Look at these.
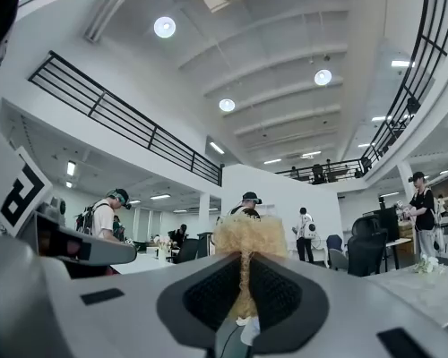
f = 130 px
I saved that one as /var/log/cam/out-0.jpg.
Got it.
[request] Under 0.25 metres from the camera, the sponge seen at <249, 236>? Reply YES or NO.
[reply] YES
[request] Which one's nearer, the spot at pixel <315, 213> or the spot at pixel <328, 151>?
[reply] the spot at pixel <315, 213>
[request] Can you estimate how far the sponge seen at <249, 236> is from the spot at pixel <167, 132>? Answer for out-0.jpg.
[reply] 4.12 metres
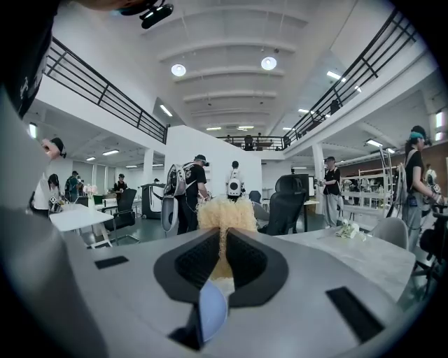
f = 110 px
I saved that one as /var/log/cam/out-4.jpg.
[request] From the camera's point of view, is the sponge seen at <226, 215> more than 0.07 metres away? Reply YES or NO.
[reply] YES
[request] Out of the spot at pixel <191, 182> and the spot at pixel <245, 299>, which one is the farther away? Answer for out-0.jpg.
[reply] the spot at pixel <191, 182>
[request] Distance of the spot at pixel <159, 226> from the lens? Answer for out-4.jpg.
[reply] 2.22 metres
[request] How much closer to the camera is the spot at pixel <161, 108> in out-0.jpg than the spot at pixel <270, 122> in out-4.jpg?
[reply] 2.44 metres
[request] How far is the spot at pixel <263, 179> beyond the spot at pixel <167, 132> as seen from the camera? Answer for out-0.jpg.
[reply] 0.70 metres
